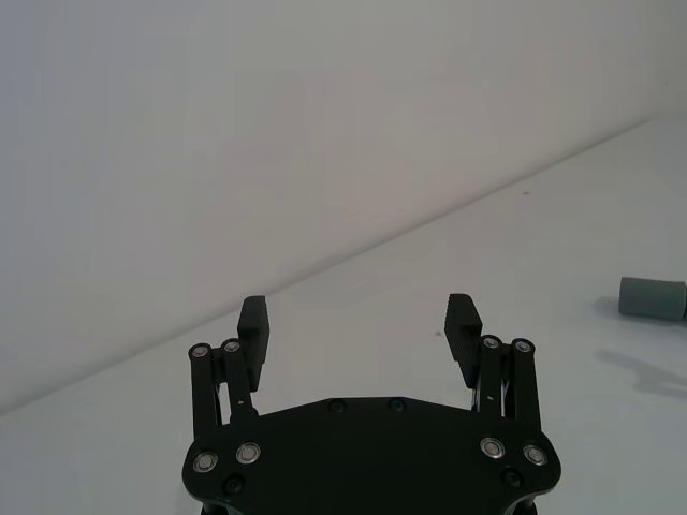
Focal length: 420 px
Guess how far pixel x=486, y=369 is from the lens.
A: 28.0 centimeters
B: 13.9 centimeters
B

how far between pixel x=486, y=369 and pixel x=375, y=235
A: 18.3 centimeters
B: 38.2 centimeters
B

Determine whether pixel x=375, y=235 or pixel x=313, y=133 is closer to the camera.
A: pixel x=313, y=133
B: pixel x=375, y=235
A

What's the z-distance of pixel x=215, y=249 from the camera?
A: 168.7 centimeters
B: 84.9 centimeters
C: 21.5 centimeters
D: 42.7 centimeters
D

